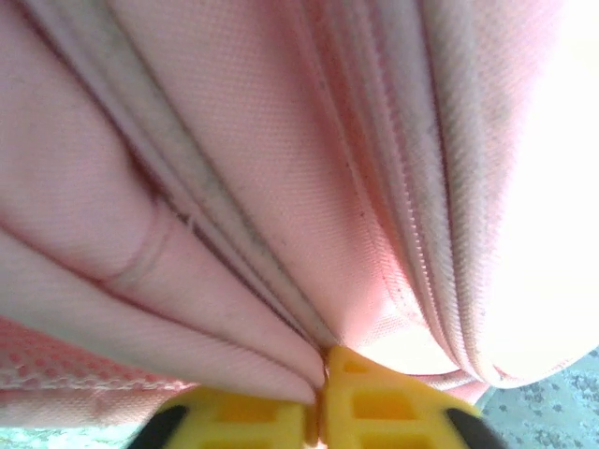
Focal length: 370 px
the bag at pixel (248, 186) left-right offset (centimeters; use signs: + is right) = -1
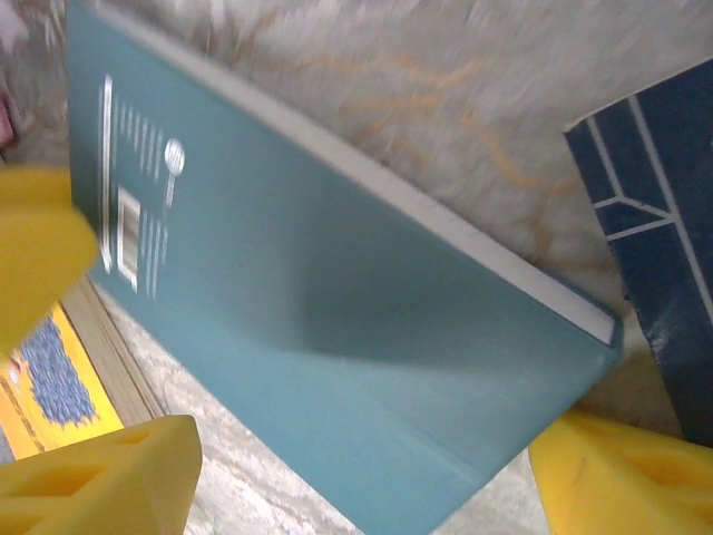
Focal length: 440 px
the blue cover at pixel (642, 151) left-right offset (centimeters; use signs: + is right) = +4
